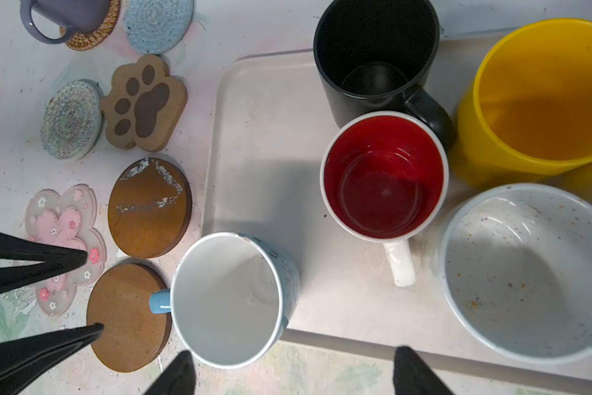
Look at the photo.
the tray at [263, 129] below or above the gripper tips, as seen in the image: above
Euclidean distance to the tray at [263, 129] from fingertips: 25cm
